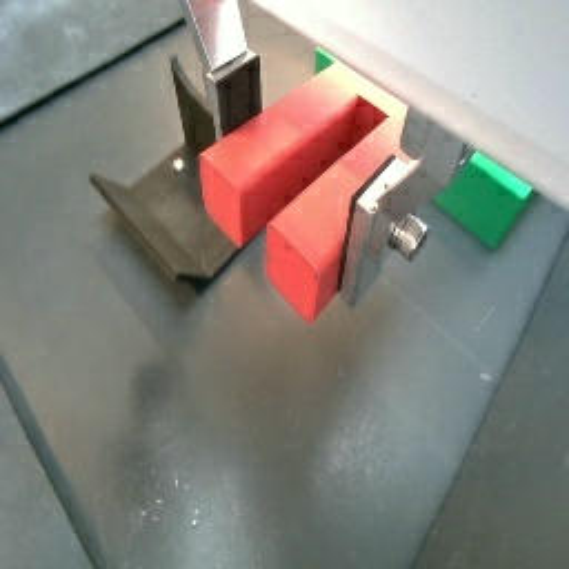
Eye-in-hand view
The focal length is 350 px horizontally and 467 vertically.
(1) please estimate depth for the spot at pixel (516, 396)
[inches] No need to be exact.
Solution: 9in.
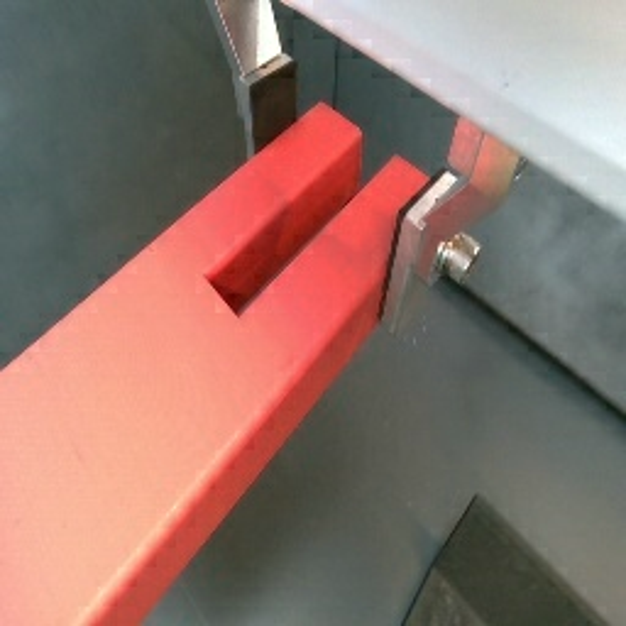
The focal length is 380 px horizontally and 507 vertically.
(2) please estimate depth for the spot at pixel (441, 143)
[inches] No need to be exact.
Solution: 12in.
